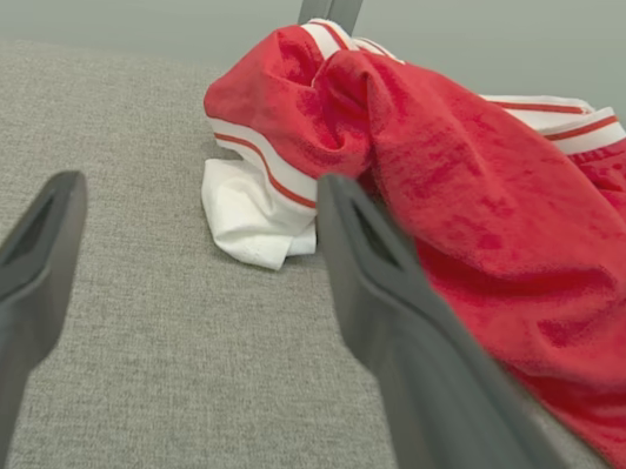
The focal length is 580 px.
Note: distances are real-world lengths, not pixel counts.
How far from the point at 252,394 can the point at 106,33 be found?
24.22 inches

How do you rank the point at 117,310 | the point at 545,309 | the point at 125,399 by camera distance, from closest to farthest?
the point at 125,399
the point at 117,310
the point at 545,309

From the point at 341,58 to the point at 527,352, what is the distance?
0.439ft

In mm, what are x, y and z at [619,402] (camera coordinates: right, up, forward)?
(112, -62, 251)

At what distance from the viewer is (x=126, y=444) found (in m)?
0.192

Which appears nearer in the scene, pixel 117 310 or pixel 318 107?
pixel 117 310

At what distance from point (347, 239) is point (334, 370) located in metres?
0.155

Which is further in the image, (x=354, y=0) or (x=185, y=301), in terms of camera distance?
(x=354, y=0)

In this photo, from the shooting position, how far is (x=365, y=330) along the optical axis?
8.7 cm

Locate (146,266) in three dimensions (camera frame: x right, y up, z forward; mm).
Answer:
(-73, -15, 247)

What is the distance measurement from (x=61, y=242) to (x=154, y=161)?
230 mm

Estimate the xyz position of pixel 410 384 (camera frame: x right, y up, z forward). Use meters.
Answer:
(0.011, -0.018, 0.076)

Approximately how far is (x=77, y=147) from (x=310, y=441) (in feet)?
0.631

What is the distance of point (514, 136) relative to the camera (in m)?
0.263

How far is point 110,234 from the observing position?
0.835 feet

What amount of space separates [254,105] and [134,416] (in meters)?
0.144

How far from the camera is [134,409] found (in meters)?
0.201

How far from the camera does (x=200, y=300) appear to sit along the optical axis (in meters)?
0.243

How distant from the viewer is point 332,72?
0.245 metres

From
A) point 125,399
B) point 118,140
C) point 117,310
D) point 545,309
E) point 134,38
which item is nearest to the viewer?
point 125,399

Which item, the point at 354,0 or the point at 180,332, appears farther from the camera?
the point at 354,0

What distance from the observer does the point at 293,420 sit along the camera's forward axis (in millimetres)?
218

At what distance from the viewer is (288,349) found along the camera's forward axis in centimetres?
23.8
